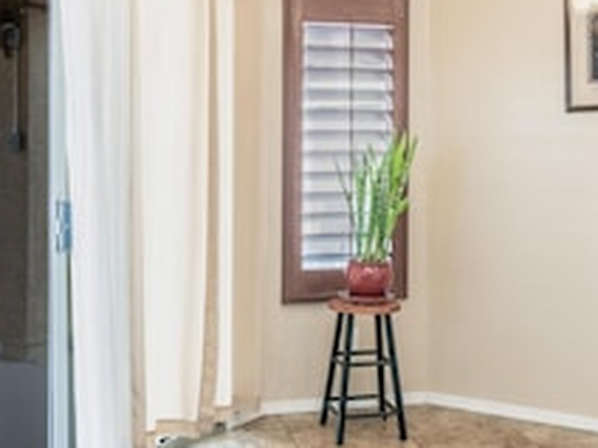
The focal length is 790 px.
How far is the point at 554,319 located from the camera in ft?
12.2

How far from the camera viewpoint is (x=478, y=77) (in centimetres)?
383

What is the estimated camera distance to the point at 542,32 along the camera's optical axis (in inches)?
143

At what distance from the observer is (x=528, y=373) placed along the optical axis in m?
3.82

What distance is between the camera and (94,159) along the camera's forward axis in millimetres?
2886

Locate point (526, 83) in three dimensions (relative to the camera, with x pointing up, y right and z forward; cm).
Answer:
(69, 111, 371)

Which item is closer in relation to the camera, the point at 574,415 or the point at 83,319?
the point at 83,319

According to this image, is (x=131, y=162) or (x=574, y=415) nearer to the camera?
(x=131, y=162)

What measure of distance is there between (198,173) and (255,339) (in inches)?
34.4

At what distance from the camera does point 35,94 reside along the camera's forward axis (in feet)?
10.3

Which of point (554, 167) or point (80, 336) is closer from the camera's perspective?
point (80, 336)

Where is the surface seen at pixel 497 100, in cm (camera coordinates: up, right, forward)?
(61, 99, 379)

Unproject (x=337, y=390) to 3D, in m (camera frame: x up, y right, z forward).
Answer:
(-0.81, 0.21, 4.01)

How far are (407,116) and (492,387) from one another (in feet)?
4.61

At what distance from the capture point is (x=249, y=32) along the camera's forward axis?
3.66 meters

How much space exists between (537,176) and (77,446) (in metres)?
2.28

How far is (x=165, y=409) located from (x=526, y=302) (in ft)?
5.66

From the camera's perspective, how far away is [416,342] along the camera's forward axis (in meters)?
4.07

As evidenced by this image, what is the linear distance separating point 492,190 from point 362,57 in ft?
3.00

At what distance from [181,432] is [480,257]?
160cm

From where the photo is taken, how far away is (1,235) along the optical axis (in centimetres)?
340
